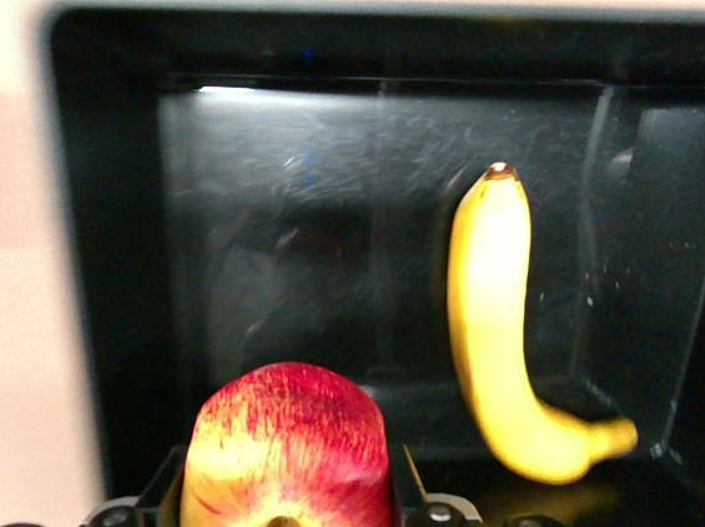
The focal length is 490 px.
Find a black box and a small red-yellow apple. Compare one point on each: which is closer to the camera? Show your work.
Black box: pixel (331, 228), depth ~ 26.4 cm
Small red-yellow apple: pixel (288, 453), depth ~ 13.0 cm
Comparison: 13.0 < 26.4
Answer: small red-yellow apple
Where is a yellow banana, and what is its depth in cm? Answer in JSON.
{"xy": [494, 329], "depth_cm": 24.1}
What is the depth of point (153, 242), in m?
0.24
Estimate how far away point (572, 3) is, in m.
0.23
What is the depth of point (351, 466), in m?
0.13
